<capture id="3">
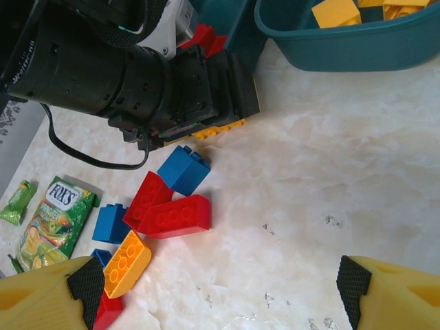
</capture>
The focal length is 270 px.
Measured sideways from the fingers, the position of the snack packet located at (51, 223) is 23.2 cm left.
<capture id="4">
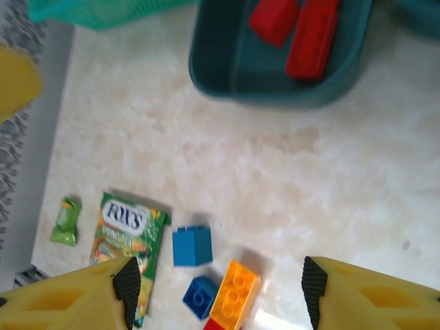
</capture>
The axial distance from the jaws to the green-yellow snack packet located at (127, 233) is 21.4 cm.
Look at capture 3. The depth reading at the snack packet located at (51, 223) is 37.0 cm.
